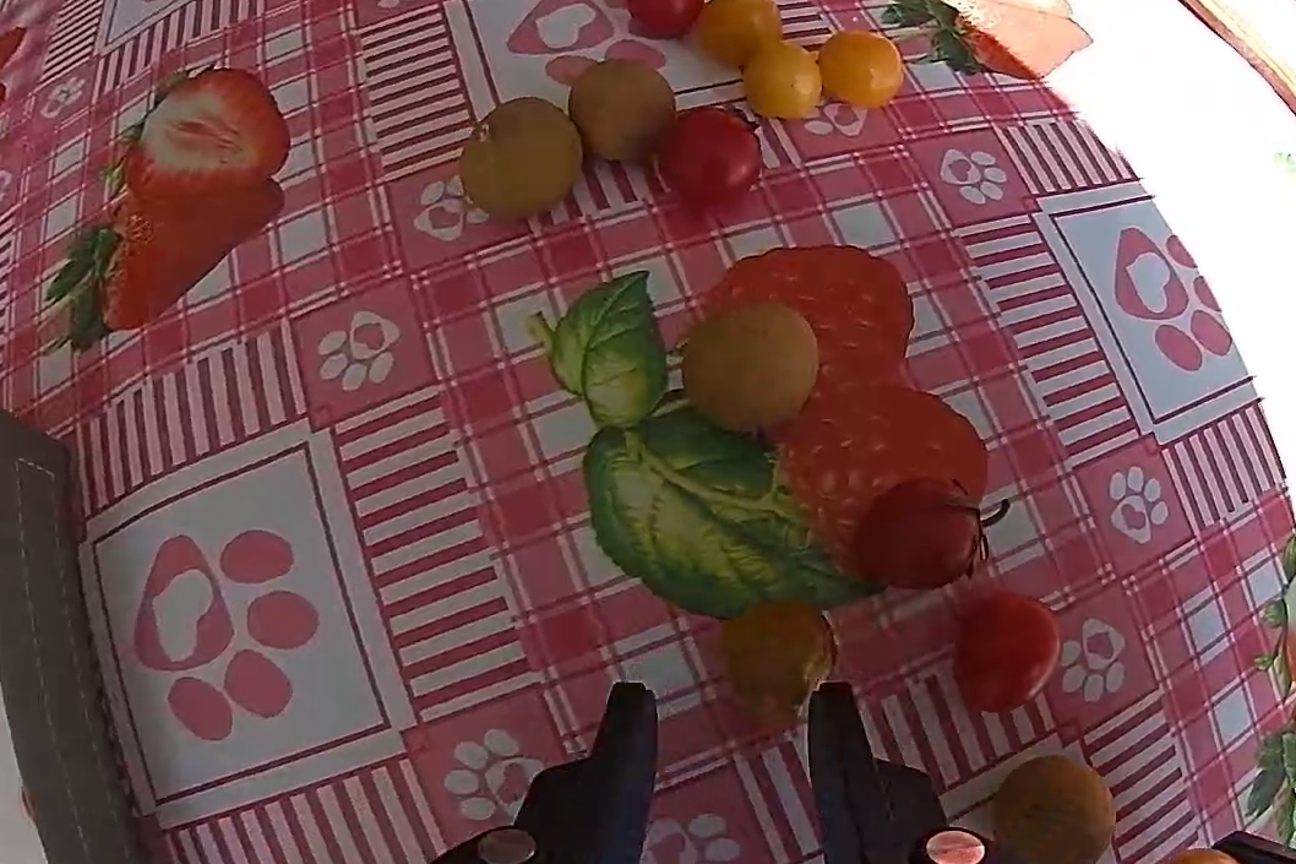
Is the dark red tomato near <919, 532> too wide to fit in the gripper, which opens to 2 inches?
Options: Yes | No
No
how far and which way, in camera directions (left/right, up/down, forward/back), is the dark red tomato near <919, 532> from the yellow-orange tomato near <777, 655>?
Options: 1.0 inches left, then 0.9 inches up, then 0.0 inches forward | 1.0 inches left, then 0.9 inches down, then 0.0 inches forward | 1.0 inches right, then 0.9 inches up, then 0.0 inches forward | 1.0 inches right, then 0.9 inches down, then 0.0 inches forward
1.0 inches right, then 0.9 inches up, then 0.0 inches forward
